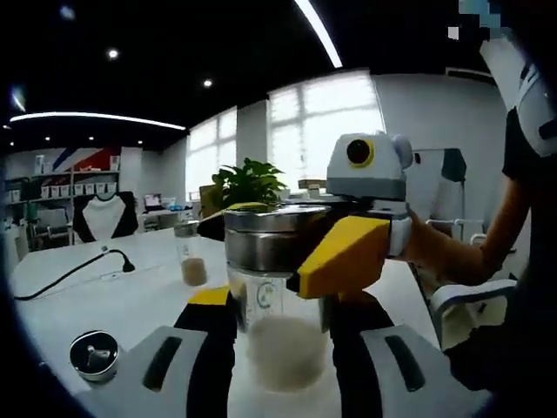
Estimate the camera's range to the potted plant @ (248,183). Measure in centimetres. 88.3cm
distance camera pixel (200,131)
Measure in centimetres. 355.0cm
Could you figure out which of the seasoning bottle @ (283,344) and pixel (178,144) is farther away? pixel (178,144)
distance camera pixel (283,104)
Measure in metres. 2.566m
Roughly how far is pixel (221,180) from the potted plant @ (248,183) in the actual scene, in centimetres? 17.5cm
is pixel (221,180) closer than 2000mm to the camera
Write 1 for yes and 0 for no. 1
